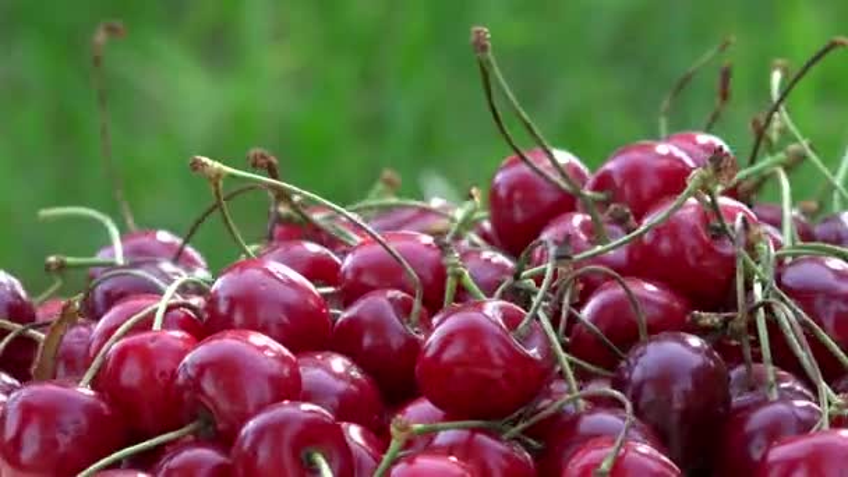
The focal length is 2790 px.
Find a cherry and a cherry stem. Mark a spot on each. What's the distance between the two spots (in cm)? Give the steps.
Cherry: at (483, 360), depth ≈ 45.3 cm
Cherry stem: at (338, 209), depth ≈ 49.6 cm
Offset across the image ≈ 3.5 cm
Depth offset = 49.6 - 45.3 = 4.3 cm
Straight-line distance = sqrt(offset across the image^2 + depth offset^2) = sqrt(3.5^2 + 4.3^2) = 5.5 cm
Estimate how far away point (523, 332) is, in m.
0.458
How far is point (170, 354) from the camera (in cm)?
47.0
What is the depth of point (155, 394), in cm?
46.3
